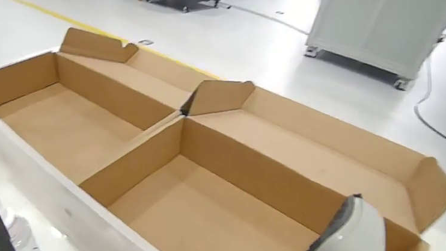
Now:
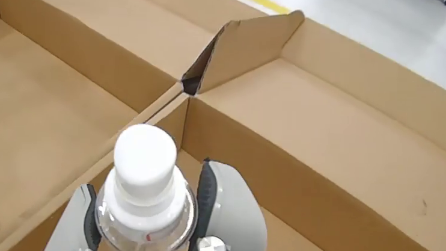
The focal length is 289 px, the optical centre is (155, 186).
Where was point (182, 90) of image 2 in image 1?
[179, 114]
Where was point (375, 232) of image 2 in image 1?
[291, 182]
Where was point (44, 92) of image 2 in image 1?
[90, 123]
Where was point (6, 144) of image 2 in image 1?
[68, 149]
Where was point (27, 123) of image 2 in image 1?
[81, 138]
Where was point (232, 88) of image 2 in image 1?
[208, 116]
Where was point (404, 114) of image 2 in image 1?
[322, 139]
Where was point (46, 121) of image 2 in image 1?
[93, 138]
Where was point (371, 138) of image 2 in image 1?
[294, 145]
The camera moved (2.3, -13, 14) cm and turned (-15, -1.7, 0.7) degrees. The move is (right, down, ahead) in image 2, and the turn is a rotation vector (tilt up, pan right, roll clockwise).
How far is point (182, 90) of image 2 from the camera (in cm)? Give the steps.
Match in image 1: (179, 114)
Lens distortion: small
Without the rotation = (179, 114) rotated by (15, 1.7, -0.7) degrees = (189, 25)
Shift in y = 25 - 90 = -65 px
Pixels from centre = 25 - 186 = -161 px
Depth = (focal length * move down - pixels from centre * move ahead) / shift = (289 * (-13) - (-161) * 14) / (-65) = (-3757 - (-2254)) / (-65) = -1503 / (-65) = 23.1 cm
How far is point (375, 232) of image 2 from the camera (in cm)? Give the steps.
Match in image 1: (291, 182)
Lens distortion: too large to triangulate
Depth by eye: about 19.6 cm
